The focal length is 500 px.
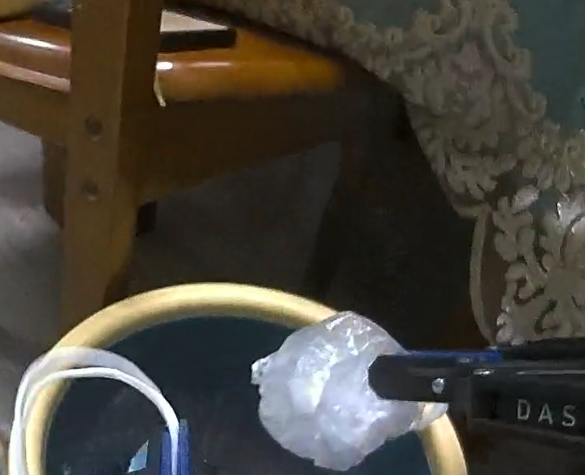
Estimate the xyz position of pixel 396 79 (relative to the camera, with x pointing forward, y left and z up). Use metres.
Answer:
(0.364, -0.084, 0.122)

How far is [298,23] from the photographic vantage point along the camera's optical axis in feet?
1.27

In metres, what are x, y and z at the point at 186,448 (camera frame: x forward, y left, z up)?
(0.102, 0.023, -0.047)

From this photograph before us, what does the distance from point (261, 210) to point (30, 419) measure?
815mm

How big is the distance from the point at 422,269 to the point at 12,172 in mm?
872

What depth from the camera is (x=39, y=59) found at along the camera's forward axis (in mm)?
274

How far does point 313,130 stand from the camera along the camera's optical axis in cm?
38.3

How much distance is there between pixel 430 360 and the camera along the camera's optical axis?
7.34 inches

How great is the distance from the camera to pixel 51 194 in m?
0.78

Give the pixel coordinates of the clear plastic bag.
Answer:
(327,399)

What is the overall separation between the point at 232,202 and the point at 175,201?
0.12 metres

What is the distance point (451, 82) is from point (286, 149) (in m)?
0.14

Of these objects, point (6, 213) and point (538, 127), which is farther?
point (6, 213)

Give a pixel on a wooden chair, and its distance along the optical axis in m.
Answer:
(98, 25), 0.216 m

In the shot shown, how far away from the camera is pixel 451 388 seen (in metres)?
0.16

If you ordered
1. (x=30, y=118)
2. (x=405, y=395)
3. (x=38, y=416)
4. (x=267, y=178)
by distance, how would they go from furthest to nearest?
(x=267, y=178) → (x=30, y=118) → (x=38, y=416) → (x=405, y=395)

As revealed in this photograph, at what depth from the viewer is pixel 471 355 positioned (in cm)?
19.3

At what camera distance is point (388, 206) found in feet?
3.85

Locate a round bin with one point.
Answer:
[243, 298]

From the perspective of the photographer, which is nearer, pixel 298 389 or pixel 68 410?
pixel 298 389
